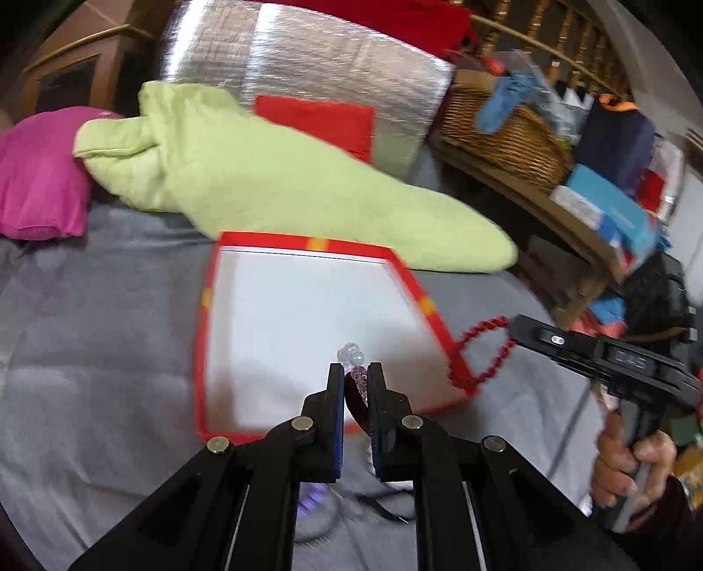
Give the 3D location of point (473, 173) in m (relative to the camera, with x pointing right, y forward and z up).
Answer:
(0.400, 0.743, 0.417)

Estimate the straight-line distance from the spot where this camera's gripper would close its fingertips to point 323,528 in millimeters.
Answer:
143

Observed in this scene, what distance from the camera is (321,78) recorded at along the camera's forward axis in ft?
2.108

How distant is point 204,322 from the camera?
0.232 m

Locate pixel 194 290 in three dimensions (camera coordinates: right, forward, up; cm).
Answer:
(-18.2, 27.6, 1.2)

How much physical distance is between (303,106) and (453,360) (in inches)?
31.66

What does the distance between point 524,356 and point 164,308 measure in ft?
1.796

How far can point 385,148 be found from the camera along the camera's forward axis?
86.7 cm

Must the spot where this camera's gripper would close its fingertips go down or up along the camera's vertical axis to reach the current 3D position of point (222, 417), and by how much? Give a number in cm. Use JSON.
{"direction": "down", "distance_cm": 6.2}

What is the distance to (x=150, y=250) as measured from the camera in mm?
303

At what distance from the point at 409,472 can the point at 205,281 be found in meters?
0.307

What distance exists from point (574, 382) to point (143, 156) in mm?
838

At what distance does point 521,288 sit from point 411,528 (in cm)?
65.6

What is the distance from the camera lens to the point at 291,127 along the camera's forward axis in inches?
26.81

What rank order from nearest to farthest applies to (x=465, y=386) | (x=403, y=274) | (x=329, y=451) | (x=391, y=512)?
(x=329, y=451) → (x=391, y=512) → (x=465, y=386) → (x=403, y=274)

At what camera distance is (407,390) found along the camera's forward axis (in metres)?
0.271

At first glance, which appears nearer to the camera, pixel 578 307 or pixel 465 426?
pixel 465 426

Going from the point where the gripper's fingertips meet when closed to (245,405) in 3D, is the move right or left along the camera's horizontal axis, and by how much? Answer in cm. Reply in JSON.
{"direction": "left", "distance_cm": 9.0}

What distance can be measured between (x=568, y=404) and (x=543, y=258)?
0.625 meters

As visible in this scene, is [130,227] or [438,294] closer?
[130,227]

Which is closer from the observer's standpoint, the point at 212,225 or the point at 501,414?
the point at 501,414

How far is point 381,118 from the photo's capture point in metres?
0.786

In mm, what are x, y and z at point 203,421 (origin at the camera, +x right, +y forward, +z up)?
(-118, 176, -96)

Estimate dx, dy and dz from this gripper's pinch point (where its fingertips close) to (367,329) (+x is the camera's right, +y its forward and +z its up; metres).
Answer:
(0.020, 0.188, 0.002)

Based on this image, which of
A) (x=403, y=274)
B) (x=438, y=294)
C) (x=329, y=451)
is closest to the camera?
(x=329, y=451)

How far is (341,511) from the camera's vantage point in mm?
168

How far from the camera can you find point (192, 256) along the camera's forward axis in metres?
0.315
